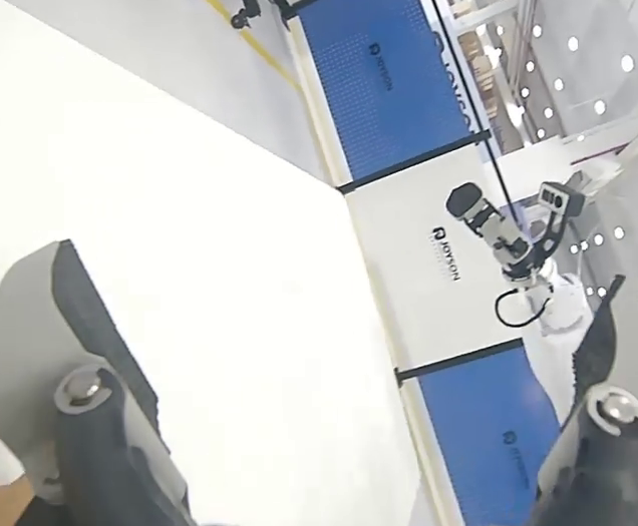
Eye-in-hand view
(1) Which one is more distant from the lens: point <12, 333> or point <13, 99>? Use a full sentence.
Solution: Comparing point <13, 99> and point <12, 333>, the more distant object is point <13, 99>.
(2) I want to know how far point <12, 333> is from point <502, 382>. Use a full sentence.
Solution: The Euclidean distance from point <12, 333> to point <502, 382> measures 3.53 m.
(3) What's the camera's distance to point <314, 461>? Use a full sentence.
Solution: Relative to the camera, point <314, 461> sits at a depth of 0.51 m.
